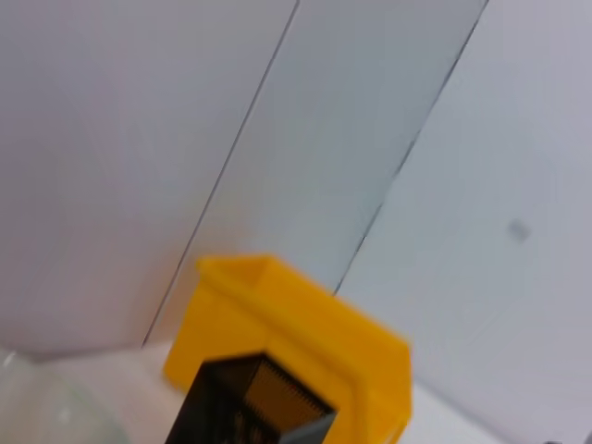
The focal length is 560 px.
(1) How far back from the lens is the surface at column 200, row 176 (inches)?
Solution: That's 20.0 in.
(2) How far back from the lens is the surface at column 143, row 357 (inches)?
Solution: That's 21.5 in.
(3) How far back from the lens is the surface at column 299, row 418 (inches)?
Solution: That's 15.4 in.
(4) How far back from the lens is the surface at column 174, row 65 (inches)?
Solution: That's 16.8 in.
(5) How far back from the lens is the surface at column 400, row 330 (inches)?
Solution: That's 34.1 in.
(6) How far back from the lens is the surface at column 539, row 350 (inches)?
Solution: That's 30.5 in.
